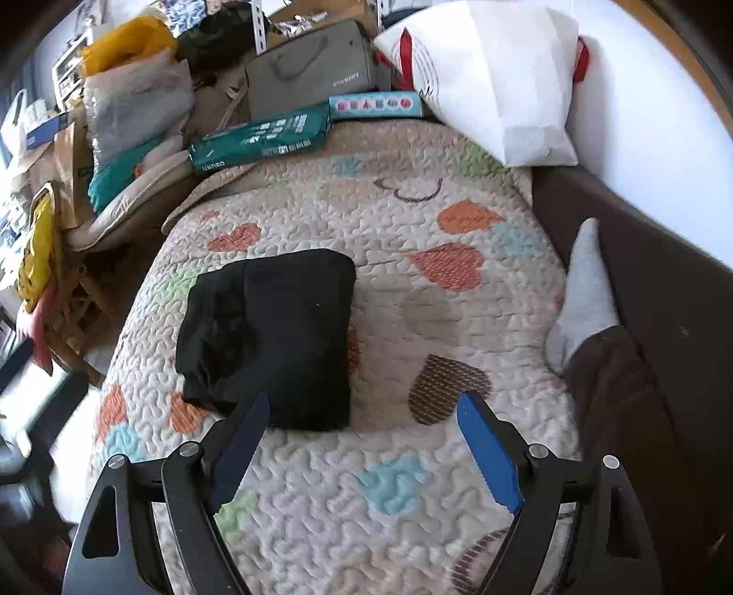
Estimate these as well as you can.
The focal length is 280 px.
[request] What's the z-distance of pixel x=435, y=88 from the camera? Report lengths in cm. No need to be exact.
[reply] 40 cm.
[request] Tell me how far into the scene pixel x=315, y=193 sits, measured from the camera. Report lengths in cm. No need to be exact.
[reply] Roughly 46 cm.
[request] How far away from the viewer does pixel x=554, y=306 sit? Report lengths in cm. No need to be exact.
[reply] Roughly 30 cm from the viewpoint.
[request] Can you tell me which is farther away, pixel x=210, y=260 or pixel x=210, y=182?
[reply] Pixel x=210, y=182 is more distant.
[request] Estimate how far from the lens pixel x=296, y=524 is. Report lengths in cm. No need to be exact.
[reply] Roughly 19 cm from the viewpoint.
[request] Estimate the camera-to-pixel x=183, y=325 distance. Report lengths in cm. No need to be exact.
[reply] The depth is 25 cm.
